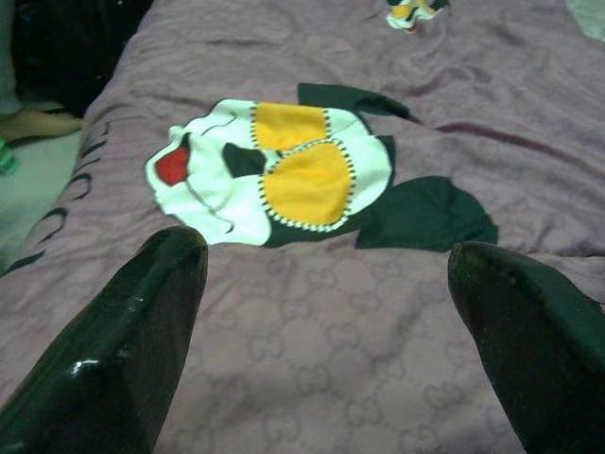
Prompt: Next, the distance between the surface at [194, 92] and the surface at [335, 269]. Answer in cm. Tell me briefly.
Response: approx 25.3 cm

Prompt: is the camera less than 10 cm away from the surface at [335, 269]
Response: No.

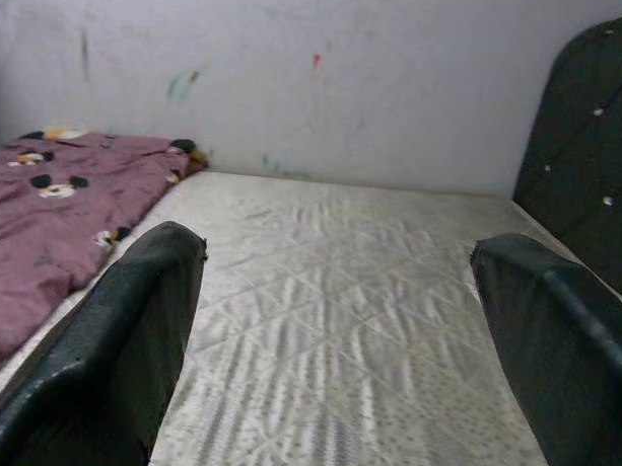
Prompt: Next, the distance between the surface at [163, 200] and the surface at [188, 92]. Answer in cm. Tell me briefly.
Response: approx 39.5 cm

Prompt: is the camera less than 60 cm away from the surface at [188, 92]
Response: No.

